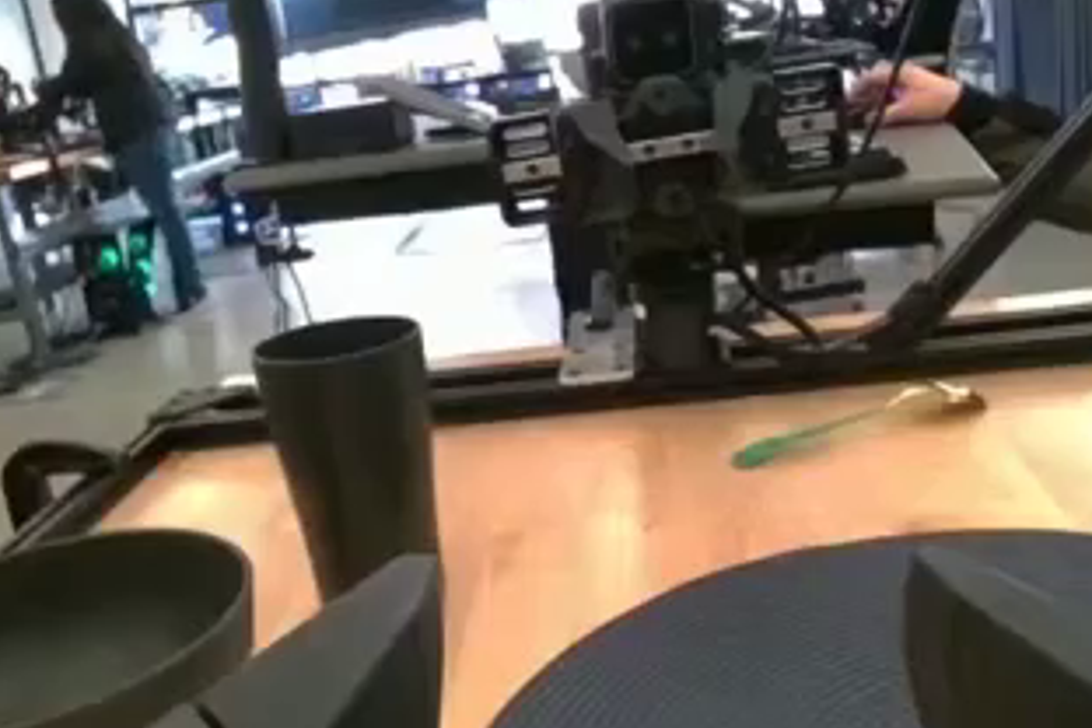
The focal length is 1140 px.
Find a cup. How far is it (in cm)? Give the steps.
Position in the image: (344, 365)
Edge pixels: (284, 472), (430, 433)
Size in the image = sqrt((430 - 284)**2 + (472 - 433)**2) = 151 px
Real size ~ 6.6 cm
Depth = focal length * real size / size in the image = 1140 * 6.6 / 151 = 49.8 cm
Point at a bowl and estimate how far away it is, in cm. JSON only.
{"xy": [71, 638], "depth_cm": 45.7}
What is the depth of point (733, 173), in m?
0.57
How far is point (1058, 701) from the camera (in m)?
0.08
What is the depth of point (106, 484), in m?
0.71
